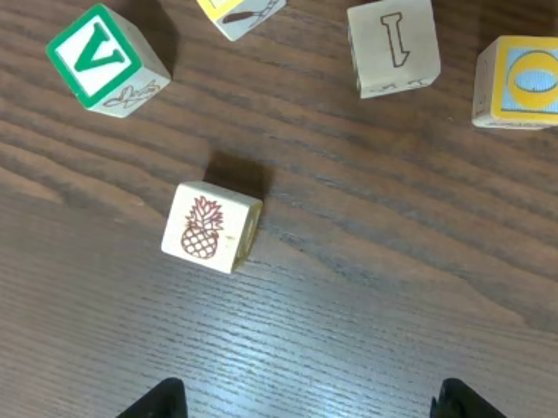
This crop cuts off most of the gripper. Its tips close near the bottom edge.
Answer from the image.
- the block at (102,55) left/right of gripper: Left
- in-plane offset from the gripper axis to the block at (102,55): Left 7.8 centimetres and up 5.5 centimetres
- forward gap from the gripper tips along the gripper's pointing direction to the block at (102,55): 12.5 centimetres
